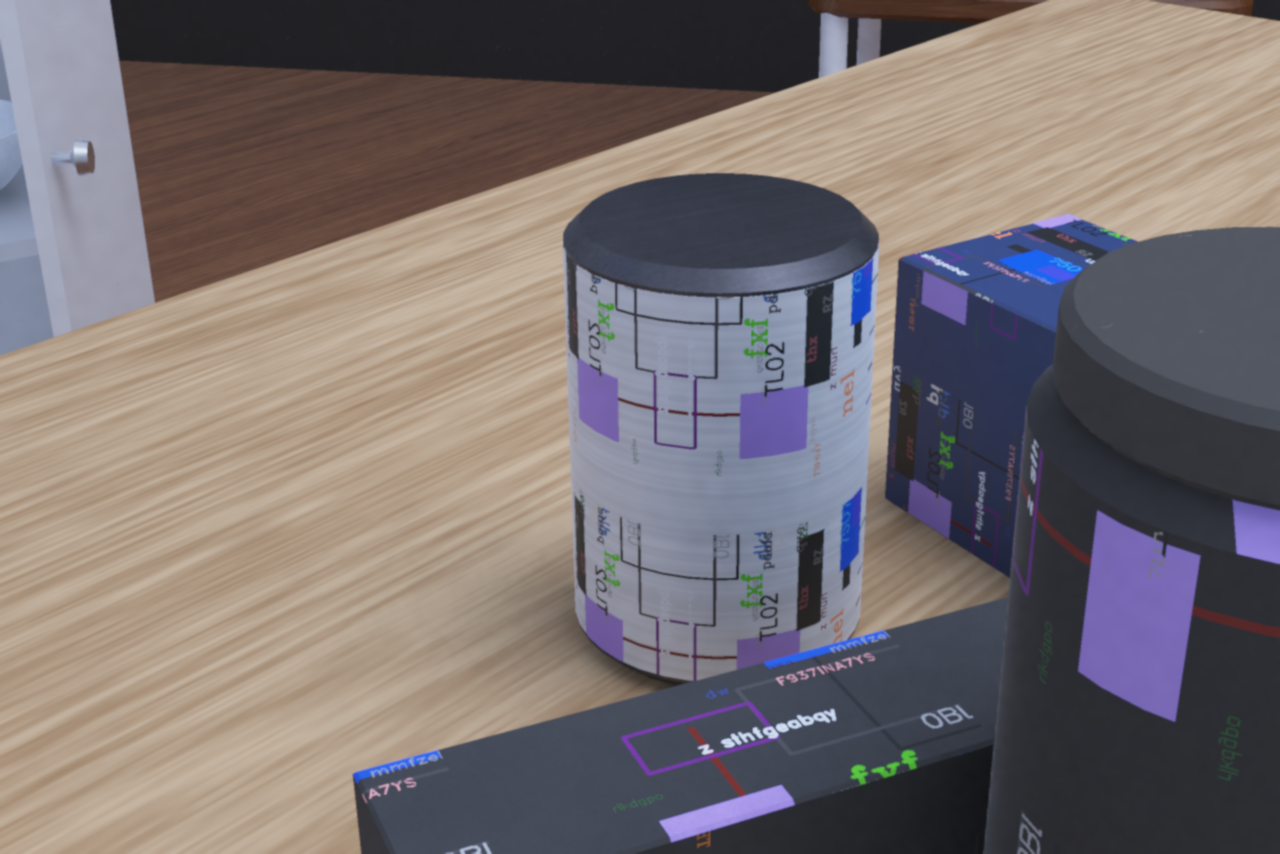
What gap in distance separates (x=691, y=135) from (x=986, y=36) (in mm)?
254

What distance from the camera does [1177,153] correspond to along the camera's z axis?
0.80 meters

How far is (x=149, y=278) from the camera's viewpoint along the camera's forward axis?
160.2 cm

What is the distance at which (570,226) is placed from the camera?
40.7 cm

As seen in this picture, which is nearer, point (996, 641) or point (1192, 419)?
point (1192, 419)

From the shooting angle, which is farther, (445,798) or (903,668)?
(903,668)

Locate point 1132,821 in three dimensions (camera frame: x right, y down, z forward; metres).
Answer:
(0.076, 0.061, 0.267)

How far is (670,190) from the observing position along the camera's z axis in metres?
0.42

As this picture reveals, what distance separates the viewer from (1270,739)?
0.25 m

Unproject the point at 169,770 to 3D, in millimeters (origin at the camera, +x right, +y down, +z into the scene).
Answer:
(-108, 79, 399)

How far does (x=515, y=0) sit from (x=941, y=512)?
276.8cm

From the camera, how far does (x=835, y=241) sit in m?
0.39

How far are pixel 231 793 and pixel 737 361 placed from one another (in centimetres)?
15.0

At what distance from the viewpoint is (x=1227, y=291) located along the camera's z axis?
0.27m

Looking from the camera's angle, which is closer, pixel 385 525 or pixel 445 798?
pixel 445 798

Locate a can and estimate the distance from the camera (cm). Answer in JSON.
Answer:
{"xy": [718, 419], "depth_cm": 38.7}

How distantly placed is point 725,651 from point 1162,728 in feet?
0.55

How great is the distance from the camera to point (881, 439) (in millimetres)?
543
